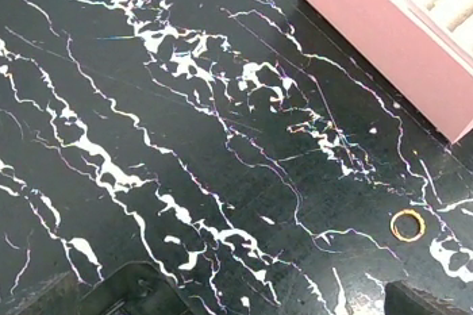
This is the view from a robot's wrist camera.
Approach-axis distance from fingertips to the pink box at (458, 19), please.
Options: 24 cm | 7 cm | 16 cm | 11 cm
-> 24 cm
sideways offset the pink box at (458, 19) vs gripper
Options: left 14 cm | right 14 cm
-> right 14 cm
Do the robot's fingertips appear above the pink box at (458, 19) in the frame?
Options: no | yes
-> no
